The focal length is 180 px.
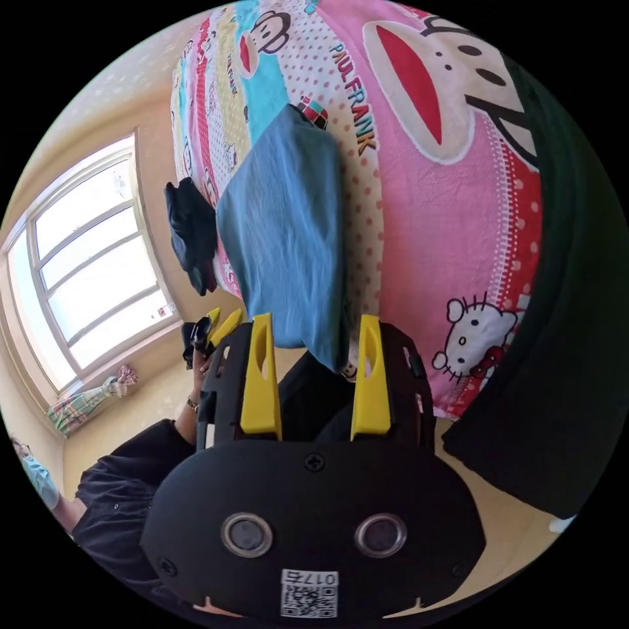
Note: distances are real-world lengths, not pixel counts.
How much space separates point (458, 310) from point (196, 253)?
69.0 centimetres

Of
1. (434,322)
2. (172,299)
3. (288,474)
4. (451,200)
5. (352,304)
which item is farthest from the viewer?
(172,299)

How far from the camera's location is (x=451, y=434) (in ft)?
0.384

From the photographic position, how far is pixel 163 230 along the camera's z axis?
3.097 ft

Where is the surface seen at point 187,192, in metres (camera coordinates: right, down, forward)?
(-0.454, -0.458, 0.452)

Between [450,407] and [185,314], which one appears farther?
[185,314]

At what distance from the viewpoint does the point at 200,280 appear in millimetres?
665

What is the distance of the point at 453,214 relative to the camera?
0.086 metres

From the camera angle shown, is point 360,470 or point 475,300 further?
point 475,300

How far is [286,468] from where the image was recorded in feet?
0.142

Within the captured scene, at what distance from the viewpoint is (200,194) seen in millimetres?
459

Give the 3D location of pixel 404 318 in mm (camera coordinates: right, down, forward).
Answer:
(76, -4, 148)

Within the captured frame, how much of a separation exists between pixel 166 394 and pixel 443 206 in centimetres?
171.1

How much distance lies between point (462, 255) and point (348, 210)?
0.105 meters

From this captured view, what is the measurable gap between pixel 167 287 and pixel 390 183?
5.232 ft

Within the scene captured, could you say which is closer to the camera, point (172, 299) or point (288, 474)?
point (288, 474)

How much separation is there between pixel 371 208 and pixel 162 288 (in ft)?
5.609

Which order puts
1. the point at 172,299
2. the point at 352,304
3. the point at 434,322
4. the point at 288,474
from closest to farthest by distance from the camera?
1. the point at 288,474
2. the point at 434,322
3. the point at 352,304
4. the point at 172,299

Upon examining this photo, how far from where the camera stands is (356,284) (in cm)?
17.7

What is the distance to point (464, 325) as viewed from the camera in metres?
0.110

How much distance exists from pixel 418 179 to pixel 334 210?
0.068m

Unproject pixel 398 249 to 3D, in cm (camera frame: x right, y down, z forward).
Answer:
(6.5, -5.8, 12.9)

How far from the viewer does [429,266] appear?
0.380 feet
